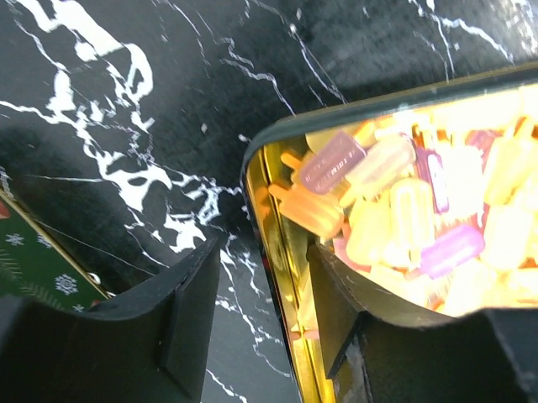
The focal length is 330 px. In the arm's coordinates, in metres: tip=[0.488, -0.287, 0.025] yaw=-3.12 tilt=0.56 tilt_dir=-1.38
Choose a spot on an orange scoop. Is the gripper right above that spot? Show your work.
Orange scoop: pixel (318, 213)
Spot straight below the gripper: (266, 246)
Error right in the image ≈ 0.022 m
Error up in the image ≈ 0.019 m
Image right, in the arm's axes = (cos(yaw), sin(yaw)) = (cos(-3.12), sin(-3.12)) = (-1.000, -0.022)
Image up, in the arm's axes = (-sin(yaw), cos(yaw)) = (0.022, -1.000)
Move = error right × image right + error up × image up = 0.022 × (-1.000, -0.022) + 0.019 × (0.022, -1.000) = (-0.022, -0.019) m
Target = tip + move = (0.488, -0.287) + (-0.022, -0.019) = (0.466, -0.306) m
Length of the move = √((-0.022)² + (-0.019)²) = 0.029 m
Lined up (within 0.02 m)? 0.029 ≥ 0.02, so no
